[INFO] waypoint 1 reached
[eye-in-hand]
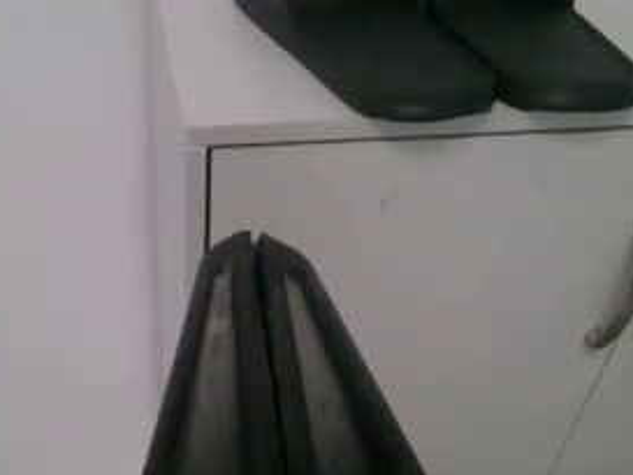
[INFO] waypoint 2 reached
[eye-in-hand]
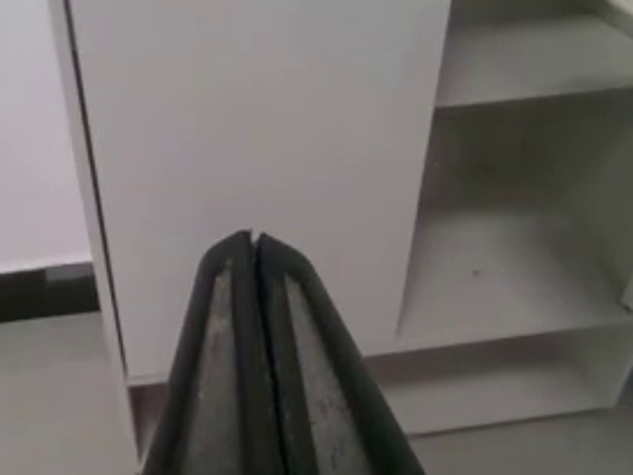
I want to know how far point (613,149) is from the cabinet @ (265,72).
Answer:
33.7 cm.
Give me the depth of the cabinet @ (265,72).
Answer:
41.1 cm.
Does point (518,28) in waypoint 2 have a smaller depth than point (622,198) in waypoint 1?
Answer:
No.
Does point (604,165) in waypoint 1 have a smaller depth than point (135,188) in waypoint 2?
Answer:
Yes.
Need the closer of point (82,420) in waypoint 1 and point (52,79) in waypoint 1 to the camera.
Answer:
Point (52,79) in waypoint 1.
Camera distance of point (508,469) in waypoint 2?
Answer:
64.5 cm.
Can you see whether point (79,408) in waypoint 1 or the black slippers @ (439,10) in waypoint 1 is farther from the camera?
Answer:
Point (79,408) in waypoint 1.
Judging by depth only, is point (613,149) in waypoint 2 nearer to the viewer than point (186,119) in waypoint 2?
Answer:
No.
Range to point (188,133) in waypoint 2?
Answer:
41.7 cm.
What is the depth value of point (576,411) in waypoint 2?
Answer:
69.3 cm.
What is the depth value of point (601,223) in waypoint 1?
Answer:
33.7 cm.
